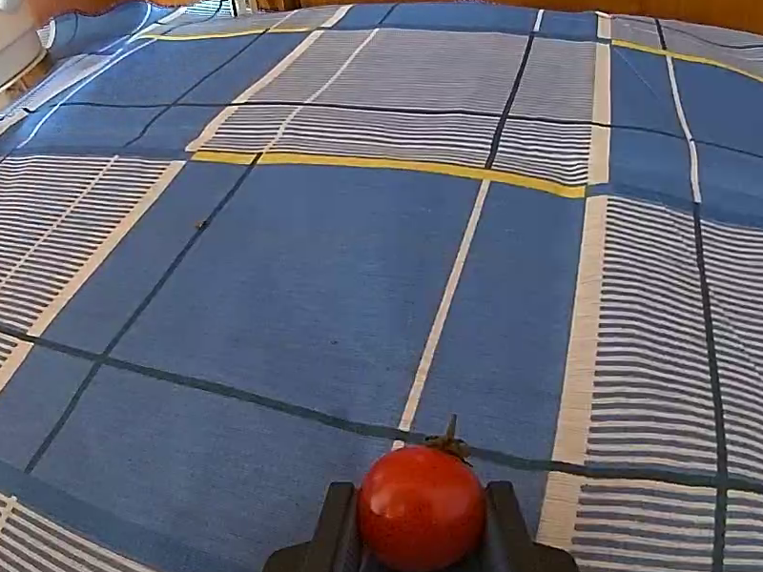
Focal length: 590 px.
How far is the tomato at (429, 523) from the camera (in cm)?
11.7
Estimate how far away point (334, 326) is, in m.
0.163
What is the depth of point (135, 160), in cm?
23.7
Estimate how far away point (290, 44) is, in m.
0.315
